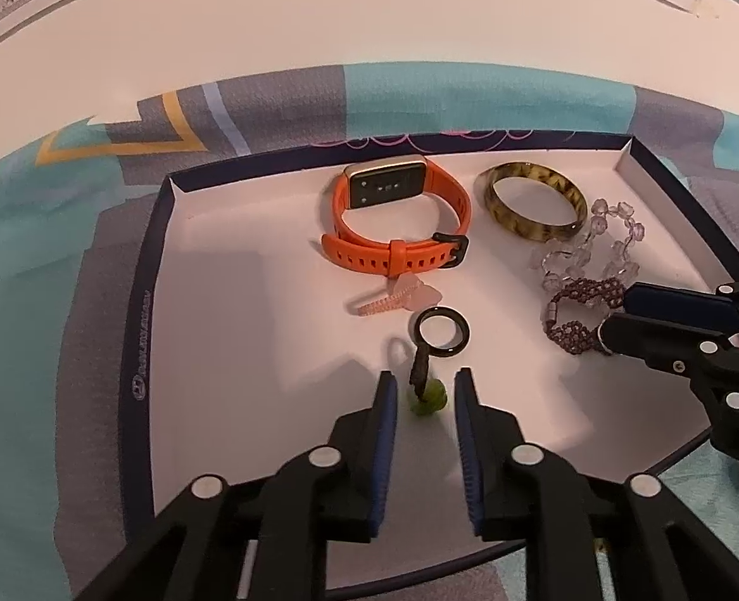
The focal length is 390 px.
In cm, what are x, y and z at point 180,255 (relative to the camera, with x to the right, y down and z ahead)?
(-9.4, -2.1, 17.5)

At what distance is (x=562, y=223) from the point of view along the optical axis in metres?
0.193

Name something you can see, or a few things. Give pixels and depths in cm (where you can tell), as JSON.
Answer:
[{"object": "black ring", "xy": [442, 331]}, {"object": "orange watch", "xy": [397, 219], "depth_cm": 19.2}, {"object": "purple beaded bracelet", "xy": [579, 317]}, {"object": "green bead charm", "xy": [430, 403], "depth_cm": 12.8}, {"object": "clear bead bracelet", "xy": [594, 248]}, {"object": "white box lid", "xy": [229, 279], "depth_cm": 17.0}]

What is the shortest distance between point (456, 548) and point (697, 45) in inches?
17.79

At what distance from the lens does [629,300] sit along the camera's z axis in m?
0.143

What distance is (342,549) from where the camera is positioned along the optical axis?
0.356 ft

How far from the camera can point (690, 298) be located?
12.0cm

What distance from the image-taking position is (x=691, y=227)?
178mm

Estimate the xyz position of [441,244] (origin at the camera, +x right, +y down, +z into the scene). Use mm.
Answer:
(30, -24, 161)

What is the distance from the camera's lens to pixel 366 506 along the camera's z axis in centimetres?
7.1

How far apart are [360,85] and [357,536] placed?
9.54 inches

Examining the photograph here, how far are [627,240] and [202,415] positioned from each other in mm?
223

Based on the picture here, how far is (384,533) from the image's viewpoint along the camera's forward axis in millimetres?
112

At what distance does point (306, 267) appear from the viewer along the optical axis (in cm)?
17.5

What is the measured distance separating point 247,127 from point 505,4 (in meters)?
0.198

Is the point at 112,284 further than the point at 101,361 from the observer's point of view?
Yes

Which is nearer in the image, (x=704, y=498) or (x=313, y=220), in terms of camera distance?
(x=704, y=498)

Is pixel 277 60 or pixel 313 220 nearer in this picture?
pixel 313 220
